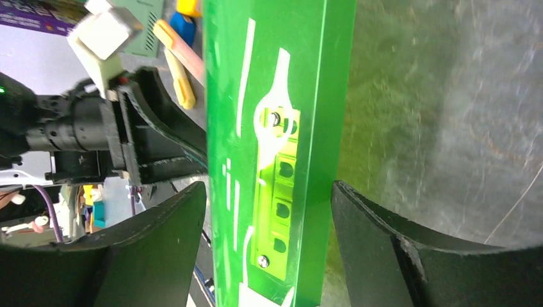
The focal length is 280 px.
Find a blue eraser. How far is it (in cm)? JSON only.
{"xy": [182, 22], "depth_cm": 36.9}
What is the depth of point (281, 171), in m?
0.148
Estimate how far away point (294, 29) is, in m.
0.130
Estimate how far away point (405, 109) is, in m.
0.184
